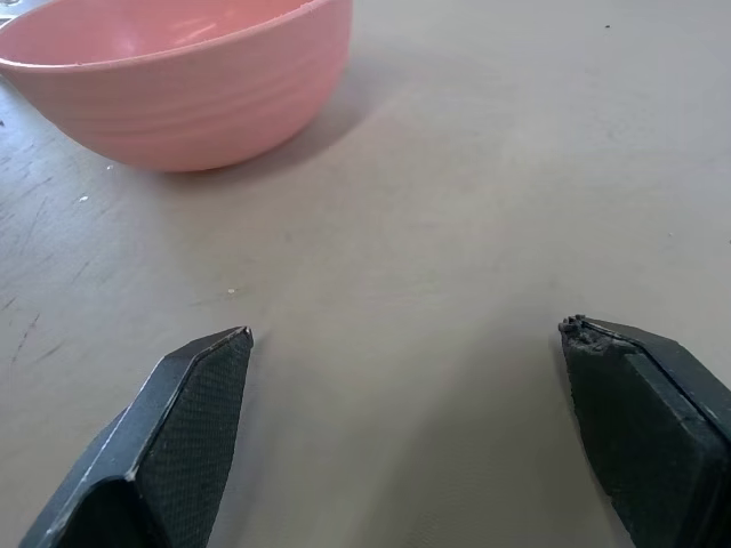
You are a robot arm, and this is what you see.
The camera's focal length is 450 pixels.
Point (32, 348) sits 123 millimeters from the camera.
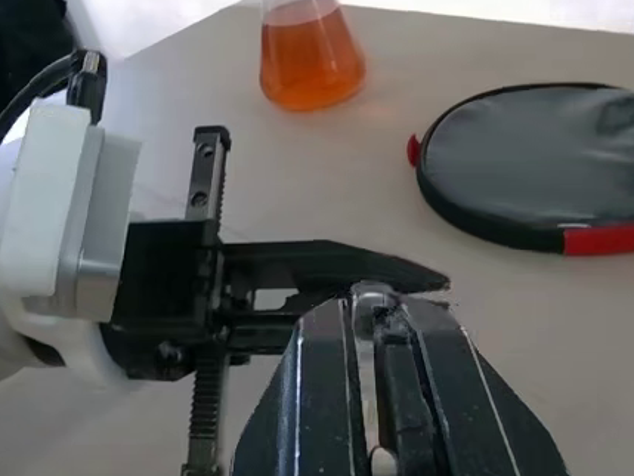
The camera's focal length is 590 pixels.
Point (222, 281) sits 205 millimeters from the camera.
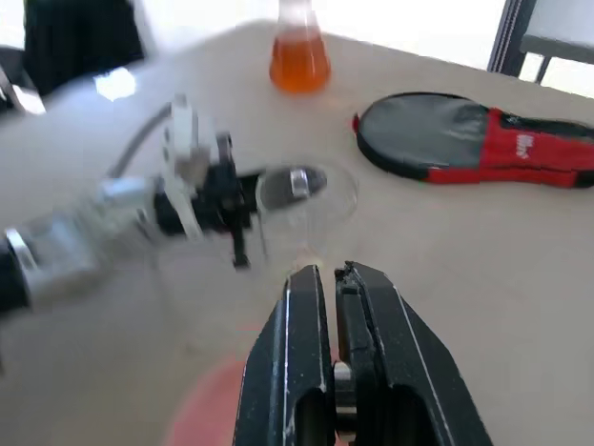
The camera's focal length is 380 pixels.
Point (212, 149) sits 289 millimeters from the camera.
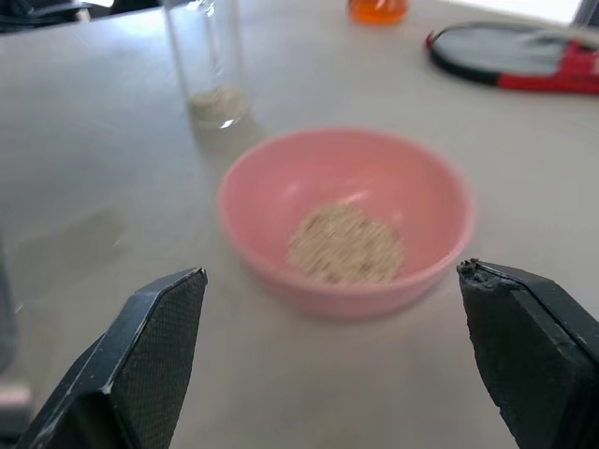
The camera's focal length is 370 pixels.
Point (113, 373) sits 59 millimeters from the camera.
